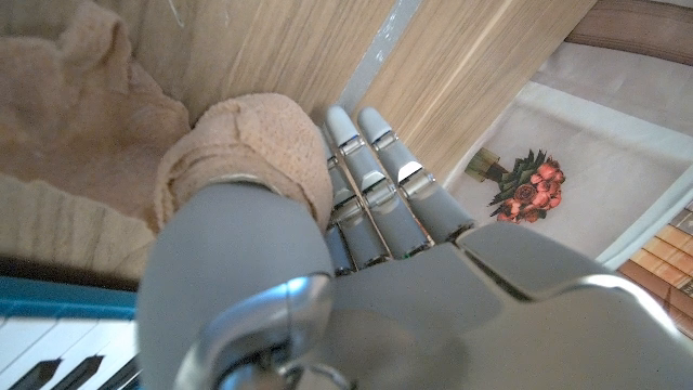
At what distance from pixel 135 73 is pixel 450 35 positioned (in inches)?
8.05

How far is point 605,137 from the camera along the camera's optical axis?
0.918 ft

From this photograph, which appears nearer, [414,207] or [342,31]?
[414,207]

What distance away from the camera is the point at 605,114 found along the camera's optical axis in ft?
0.92

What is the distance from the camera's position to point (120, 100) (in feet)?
0.33

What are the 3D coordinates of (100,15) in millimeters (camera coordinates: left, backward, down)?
(84, -84, -59)

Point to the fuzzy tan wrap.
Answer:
(255, 146)

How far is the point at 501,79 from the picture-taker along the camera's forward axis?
28.3 cm

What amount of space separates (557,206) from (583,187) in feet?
0.10

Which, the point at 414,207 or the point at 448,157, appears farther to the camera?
the point at 448,157

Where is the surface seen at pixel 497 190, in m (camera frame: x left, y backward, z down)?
(-0.222, -0.342, -0.014)

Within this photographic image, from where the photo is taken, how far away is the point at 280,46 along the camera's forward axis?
4.85 inches

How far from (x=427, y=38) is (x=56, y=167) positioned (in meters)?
0.22

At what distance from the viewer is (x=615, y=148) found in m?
0.27

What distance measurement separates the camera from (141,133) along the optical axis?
11.0 centimetres

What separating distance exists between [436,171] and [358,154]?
0.865 ft

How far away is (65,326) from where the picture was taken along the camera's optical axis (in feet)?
0.38

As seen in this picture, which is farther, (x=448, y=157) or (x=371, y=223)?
(x=448, y=157)
